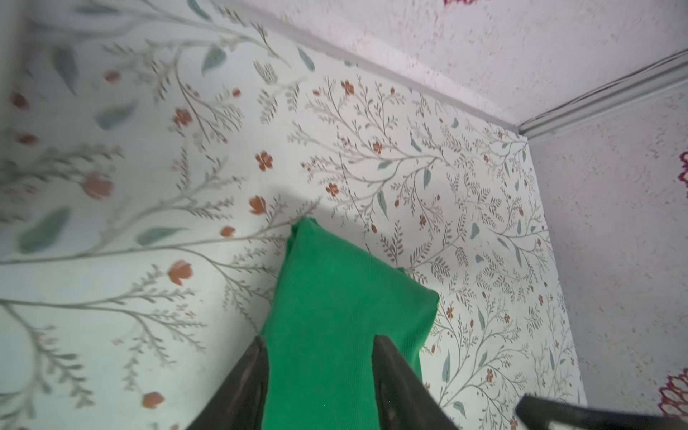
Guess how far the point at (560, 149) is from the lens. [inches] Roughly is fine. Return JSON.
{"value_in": 21}
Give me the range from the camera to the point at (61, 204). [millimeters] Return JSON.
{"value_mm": 148}
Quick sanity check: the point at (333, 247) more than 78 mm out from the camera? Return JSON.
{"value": true}
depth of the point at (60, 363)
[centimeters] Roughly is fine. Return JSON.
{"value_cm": 14}
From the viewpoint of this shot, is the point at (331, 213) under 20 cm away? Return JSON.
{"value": false}
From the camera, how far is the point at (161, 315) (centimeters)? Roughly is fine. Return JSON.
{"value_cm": 16}
